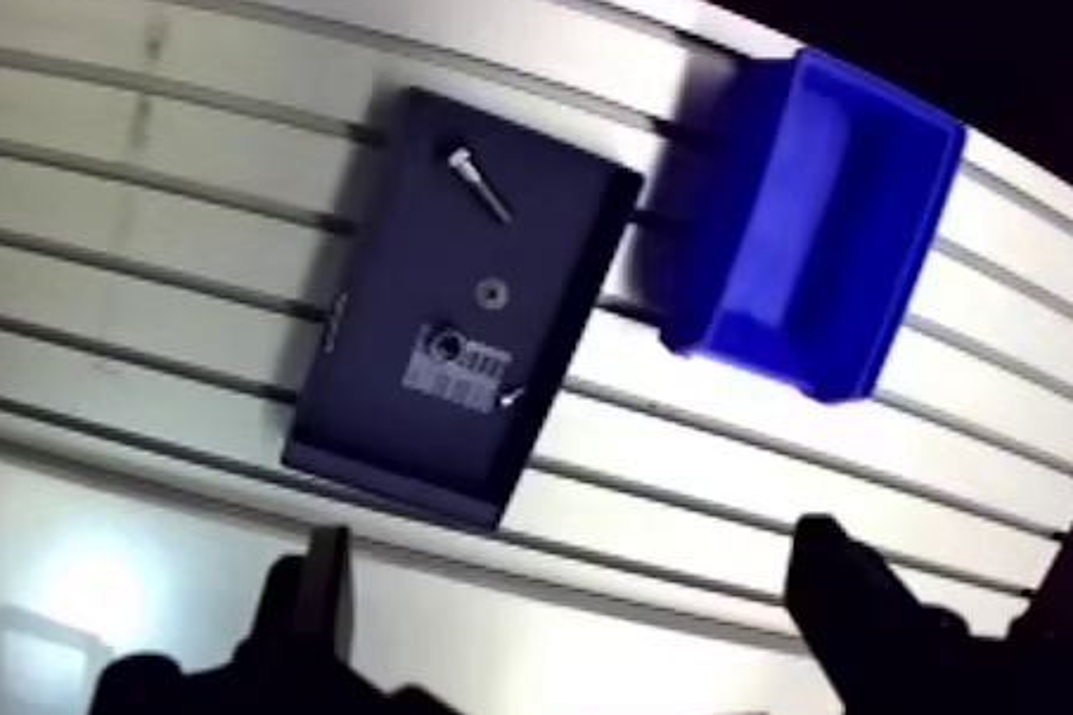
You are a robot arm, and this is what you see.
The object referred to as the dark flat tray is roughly 20.9 centimetres long.
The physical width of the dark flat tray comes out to 12.5 centimetres.
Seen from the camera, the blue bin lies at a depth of 46.2 centimetres.
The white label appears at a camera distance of 48.9 centimetres.
